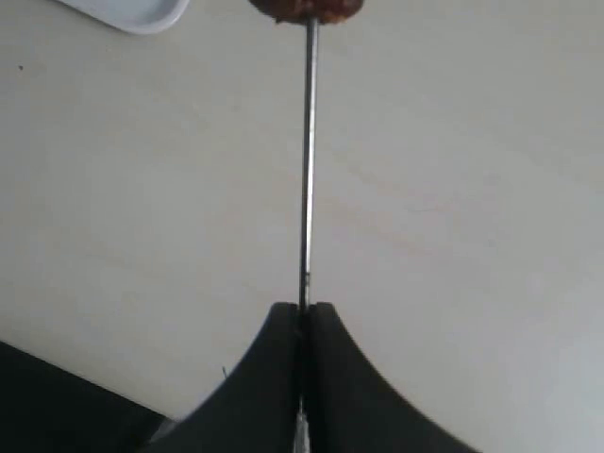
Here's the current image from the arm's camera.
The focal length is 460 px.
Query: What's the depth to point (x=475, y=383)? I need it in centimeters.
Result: 32.5
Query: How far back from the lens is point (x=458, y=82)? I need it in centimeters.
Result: 34.4
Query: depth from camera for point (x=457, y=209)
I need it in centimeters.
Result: 33.5
